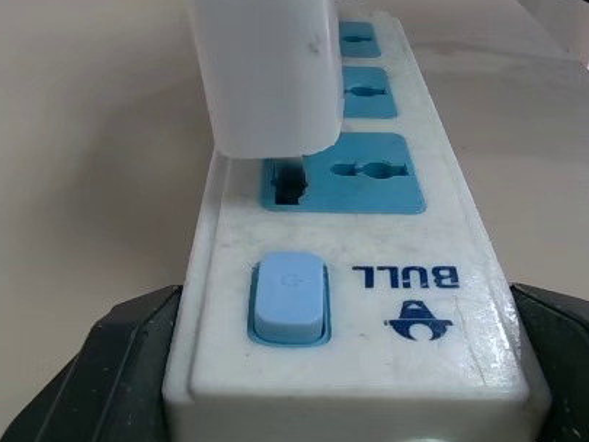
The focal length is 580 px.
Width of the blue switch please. Roughly 12 mm.
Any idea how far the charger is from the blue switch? About 40 mm apart.
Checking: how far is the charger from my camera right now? About 85 mm.
